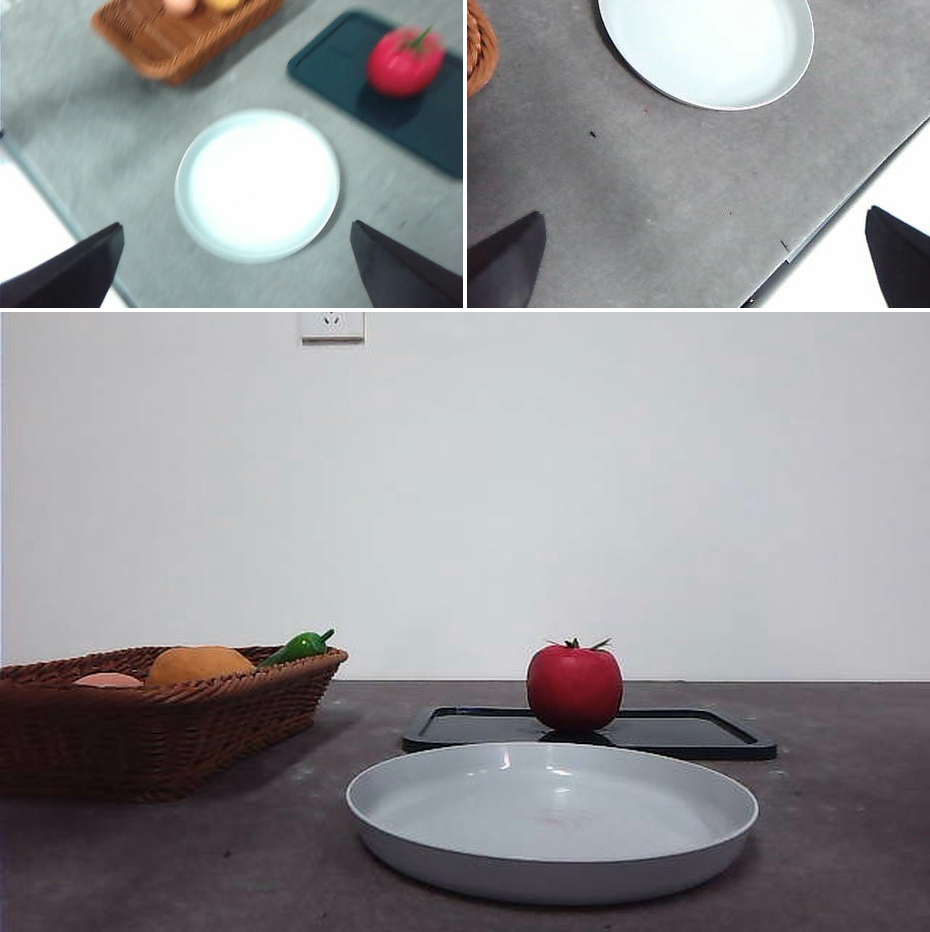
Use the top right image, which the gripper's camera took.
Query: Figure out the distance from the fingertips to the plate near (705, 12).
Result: About 29.8 centimeters from the plate near (705, 12).
